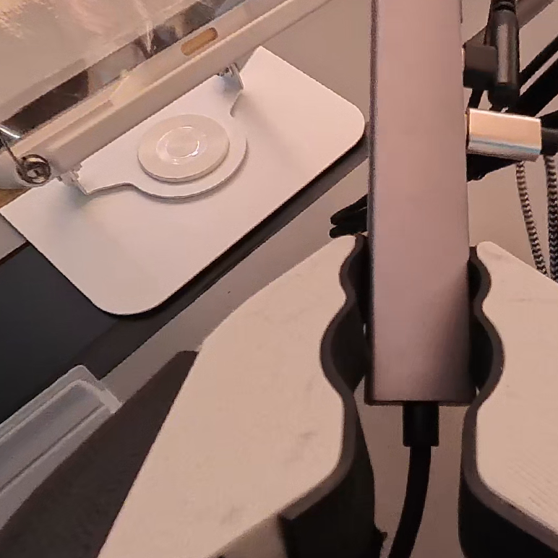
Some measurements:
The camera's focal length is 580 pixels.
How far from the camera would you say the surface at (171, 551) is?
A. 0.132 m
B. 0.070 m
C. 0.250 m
B
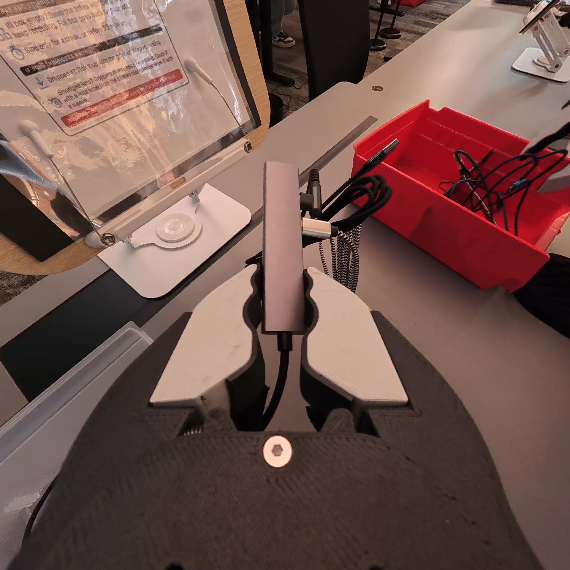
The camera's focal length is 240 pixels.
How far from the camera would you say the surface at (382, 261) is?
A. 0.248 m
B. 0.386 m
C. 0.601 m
B
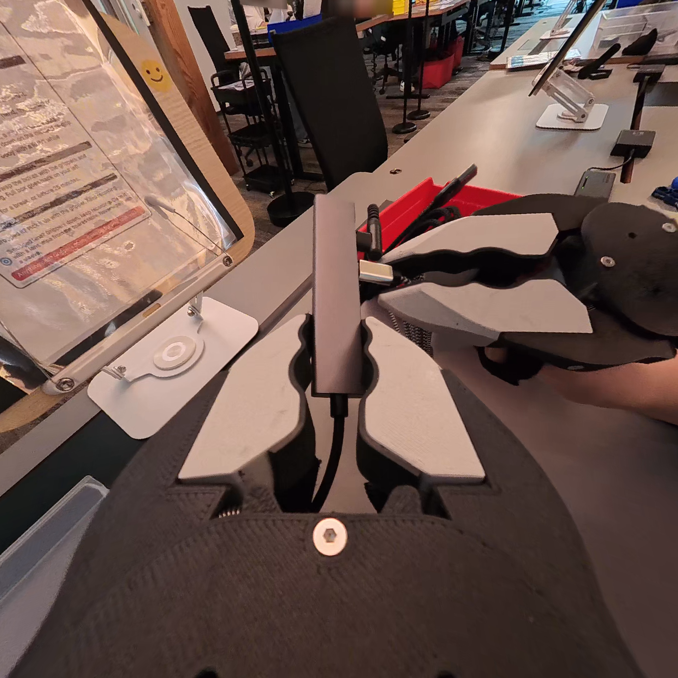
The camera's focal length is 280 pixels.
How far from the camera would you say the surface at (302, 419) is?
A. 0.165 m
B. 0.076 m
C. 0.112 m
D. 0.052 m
B
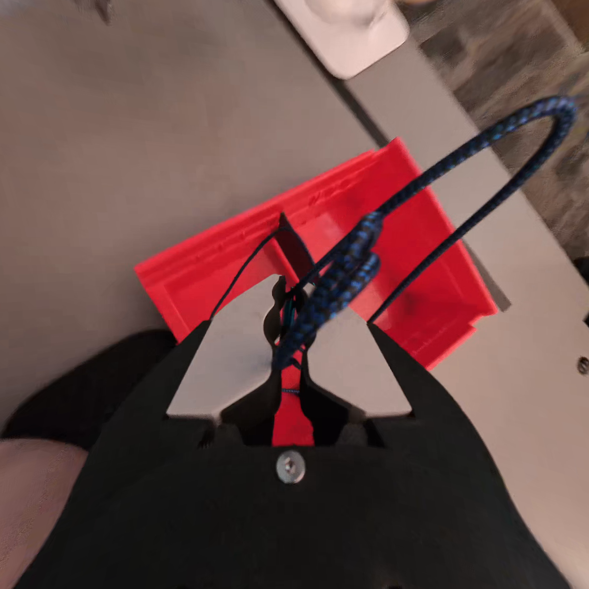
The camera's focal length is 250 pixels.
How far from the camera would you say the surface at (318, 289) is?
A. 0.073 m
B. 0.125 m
A
